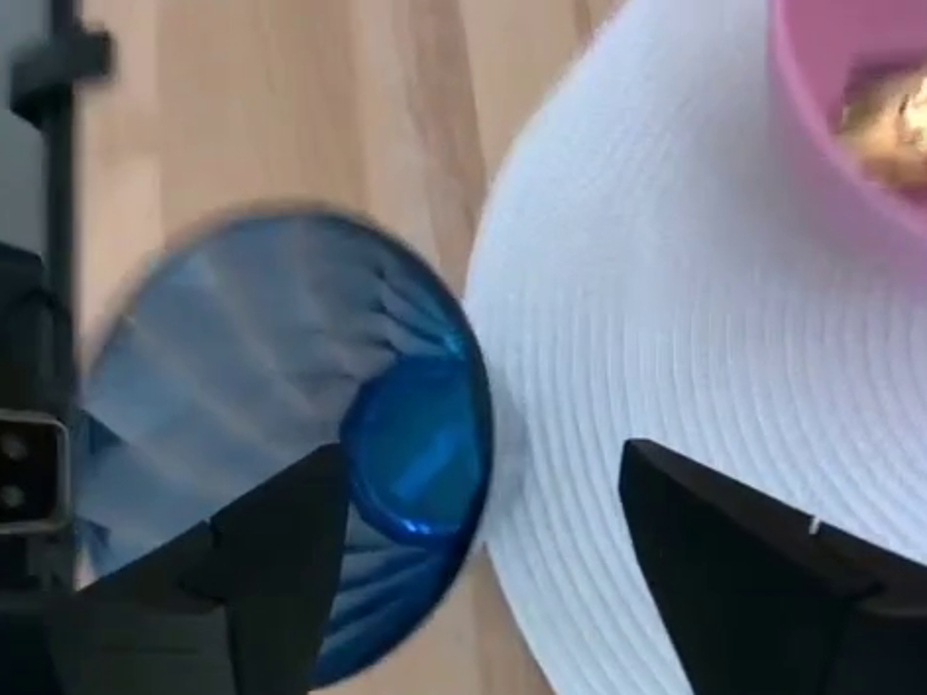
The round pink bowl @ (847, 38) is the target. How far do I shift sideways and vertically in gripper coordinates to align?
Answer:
right 0.119 metres, then up 0.079 metres
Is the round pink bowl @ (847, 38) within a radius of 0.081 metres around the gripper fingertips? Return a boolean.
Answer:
false
